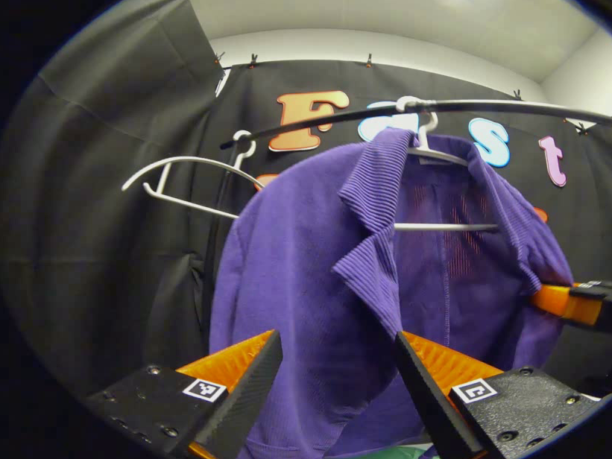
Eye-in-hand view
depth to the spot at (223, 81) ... 99.9 cm
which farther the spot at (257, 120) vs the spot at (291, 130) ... the spot at (257, 120)
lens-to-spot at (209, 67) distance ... 83.7 cm
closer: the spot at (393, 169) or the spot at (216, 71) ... the spot at (393, 169)
